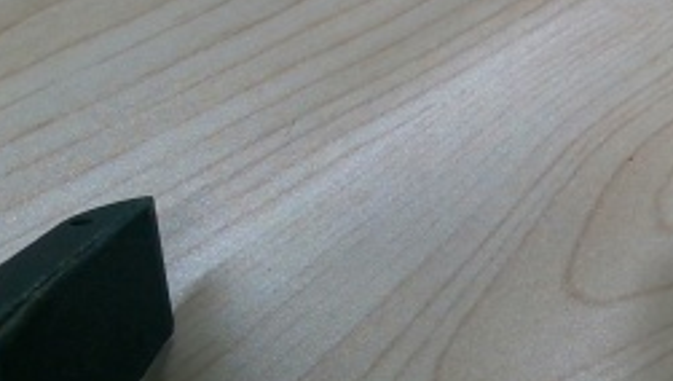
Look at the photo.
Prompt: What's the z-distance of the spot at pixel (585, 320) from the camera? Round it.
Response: Roughly 7 centimeters.

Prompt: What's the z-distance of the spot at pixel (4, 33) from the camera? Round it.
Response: Roughly 10 centimeters.

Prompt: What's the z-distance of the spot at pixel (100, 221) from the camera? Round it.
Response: Roughly 6 centimeters.

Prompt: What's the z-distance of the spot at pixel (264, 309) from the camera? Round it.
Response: Roughly 8 centimeters.

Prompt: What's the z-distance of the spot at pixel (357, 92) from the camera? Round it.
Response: Roughly 9 centimeters.

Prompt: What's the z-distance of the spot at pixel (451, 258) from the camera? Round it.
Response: Roughly 8 centimeters.

